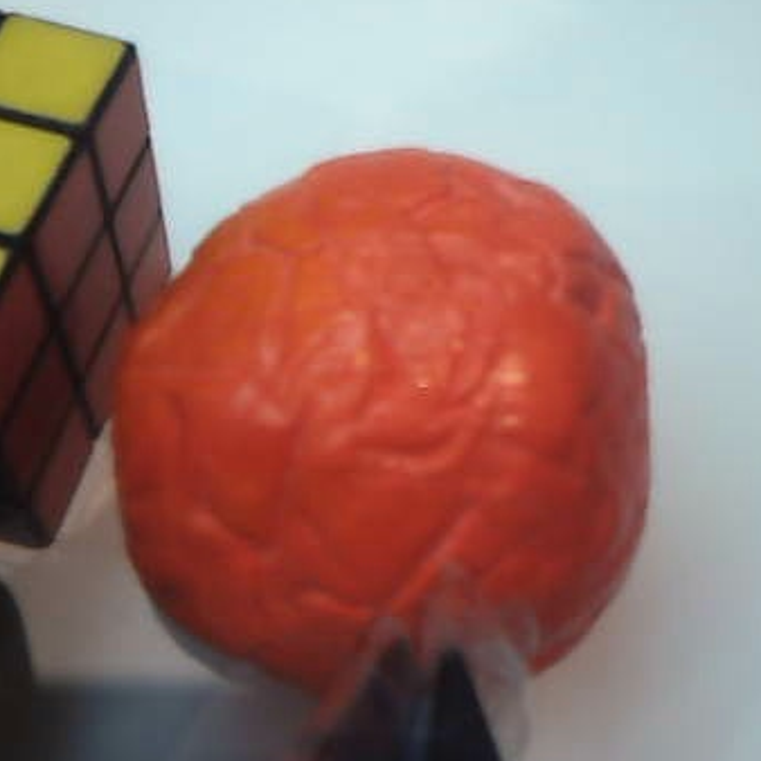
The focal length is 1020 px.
Relative to the jaws and in their own frame, the orange fruit is 6 mm left, 14 mm up and 26 mm forward.
